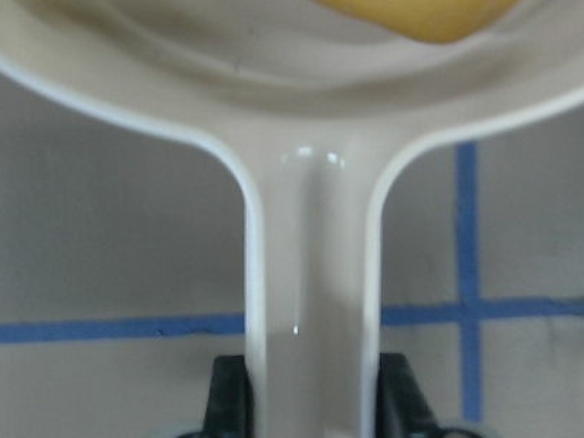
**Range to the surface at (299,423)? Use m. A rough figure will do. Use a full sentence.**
The surface at (299,423) lies at roughly 0.15 meters from the camera.

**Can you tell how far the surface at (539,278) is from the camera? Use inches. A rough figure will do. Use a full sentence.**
Relative to the camera, the surface at (539,278) sits at a depth of 12 inches.

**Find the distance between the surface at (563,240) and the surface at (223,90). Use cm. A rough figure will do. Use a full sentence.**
A straight line from the surface at (563,240) to the surface at (223,90) would be 20 centimeters long.

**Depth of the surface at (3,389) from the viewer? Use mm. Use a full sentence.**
From the lens, the surface at (3,389) is about 305 millimeters away.

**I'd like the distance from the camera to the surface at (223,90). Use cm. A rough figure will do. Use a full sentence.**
Along the camera's viewing axis, the surface at (223,90) is 18 centimeters out.

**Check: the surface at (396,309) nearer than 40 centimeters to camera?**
Yep

